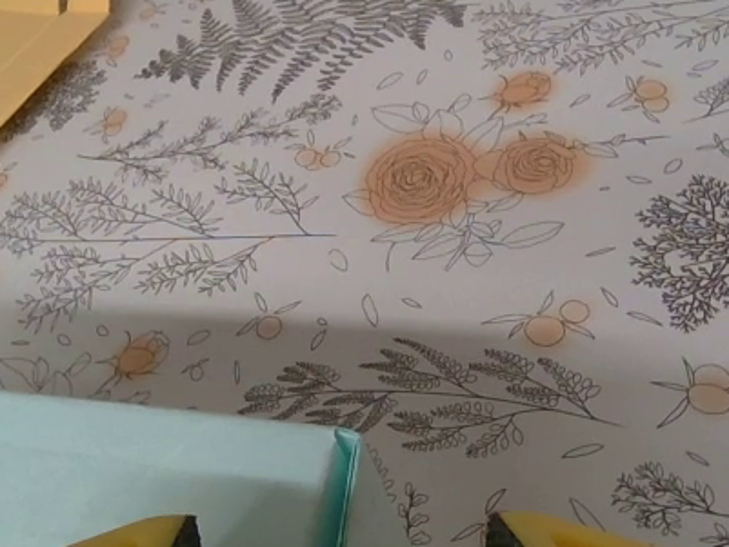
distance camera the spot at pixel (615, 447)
about 19.2 centimeters
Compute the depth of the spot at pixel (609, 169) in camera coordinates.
about 24.5 centimeters
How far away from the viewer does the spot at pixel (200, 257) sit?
about 26.5 centimeters
